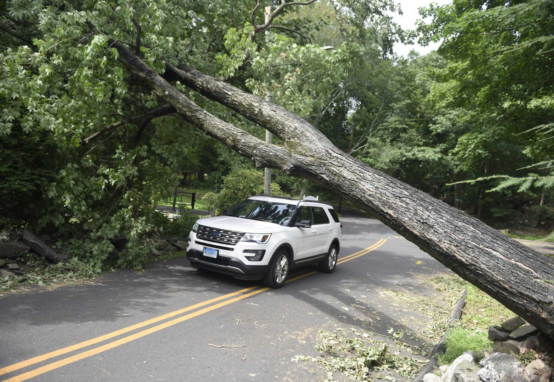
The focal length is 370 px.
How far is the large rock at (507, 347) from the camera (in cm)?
440.4
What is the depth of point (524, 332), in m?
4.53
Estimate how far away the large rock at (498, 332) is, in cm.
480.1
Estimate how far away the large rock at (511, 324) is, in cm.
478.9
